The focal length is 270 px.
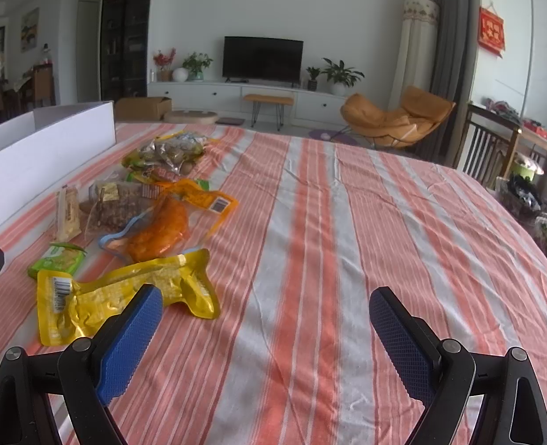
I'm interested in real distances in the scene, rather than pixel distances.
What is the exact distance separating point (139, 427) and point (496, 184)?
227.3 cm

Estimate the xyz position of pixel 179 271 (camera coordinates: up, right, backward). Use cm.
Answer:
(-4.2, -8.0, -22.2)

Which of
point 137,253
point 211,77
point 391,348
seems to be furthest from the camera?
point 211,77

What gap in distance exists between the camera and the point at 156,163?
1.225ft

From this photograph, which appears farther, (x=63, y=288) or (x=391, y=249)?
(x=391, y=249)

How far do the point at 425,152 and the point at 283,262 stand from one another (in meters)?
2.660

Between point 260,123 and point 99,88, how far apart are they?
2.381 meters

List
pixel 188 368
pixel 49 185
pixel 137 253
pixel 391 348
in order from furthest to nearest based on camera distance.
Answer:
pixel 49 185 → pixel 137 253 → pixel 188 368 → pixel 391 348

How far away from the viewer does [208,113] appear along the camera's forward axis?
283.2 centimetres

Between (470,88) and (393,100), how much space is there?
922 millimetres

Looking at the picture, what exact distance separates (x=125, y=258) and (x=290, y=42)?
3.043 m

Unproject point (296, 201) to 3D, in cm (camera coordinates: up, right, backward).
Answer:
(3.0, 3.4, -39.8)

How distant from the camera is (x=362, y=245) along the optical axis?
1.066 ft

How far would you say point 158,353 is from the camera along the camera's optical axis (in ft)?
0.589

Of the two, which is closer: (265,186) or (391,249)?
(391,249)

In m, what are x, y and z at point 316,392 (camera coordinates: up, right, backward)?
(-0.123, 0.032, -0.169)

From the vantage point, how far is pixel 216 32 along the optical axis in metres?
2.545

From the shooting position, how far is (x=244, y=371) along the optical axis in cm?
18.0

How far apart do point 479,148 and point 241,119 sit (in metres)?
2.411

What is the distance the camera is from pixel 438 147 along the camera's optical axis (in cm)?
221.4

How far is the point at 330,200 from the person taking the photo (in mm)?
411

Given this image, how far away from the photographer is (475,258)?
1.027 feet

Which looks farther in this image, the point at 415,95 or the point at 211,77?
the point at 211,77
